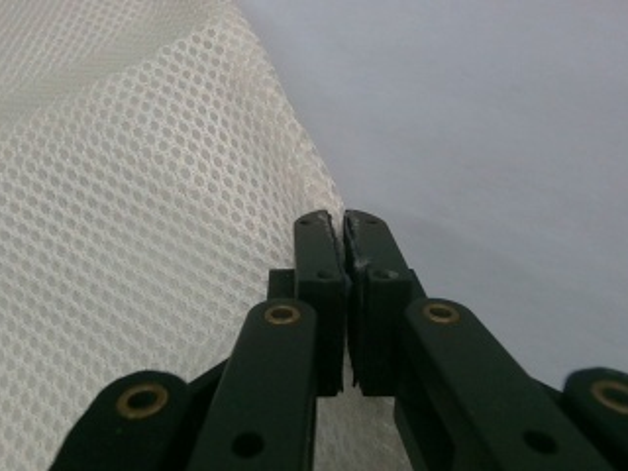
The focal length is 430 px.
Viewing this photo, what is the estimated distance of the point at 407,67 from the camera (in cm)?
14.7

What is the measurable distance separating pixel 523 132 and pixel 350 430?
100 millimetres

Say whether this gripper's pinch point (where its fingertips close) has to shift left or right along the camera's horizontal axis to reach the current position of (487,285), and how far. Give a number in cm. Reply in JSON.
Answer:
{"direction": "right", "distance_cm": 3.8}

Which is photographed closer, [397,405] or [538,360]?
[397,405]

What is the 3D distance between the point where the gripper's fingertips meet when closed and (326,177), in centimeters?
2.2

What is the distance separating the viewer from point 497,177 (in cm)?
12.4

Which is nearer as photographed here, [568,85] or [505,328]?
[505,328]

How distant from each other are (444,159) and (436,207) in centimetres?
1.6

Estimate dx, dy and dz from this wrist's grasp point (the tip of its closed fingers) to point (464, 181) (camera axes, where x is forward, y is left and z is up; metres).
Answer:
(0.013, -0.036, 0.022)

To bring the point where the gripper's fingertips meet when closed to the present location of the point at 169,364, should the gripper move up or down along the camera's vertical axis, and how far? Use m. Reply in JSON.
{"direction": "down", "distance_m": 0.023}

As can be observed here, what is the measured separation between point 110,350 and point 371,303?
2.59 inches

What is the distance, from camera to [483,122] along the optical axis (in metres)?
0.13

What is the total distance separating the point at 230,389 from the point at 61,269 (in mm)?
82

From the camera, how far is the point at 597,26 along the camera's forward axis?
5.58 inches

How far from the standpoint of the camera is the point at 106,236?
0.381ft

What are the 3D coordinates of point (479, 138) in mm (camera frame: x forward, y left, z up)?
(131, -51, 30)

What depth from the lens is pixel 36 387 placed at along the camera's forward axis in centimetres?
9.8

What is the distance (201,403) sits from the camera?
0.202ft

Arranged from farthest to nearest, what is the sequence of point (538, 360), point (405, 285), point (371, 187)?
point (371, 187)
point (538, 360)
point (405, 285)

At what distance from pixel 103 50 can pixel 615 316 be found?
18.5cm

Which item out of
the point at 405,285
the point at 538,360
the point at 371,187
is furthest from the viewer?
the point at 371,187

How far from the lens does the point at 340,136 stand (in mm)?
139

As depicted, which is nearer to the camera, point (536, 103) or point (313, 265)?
point (313, 265)

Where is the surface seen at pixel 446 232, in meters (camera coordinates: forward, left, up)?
(0.120, -0.037, 0.001)

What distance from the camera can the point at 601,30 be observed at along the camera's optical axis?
14.1cm

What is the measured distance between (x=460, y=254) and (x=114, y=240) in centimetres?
9.4

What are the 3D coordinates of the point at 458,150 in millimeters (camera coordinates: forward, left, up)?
(130, -44, 26)
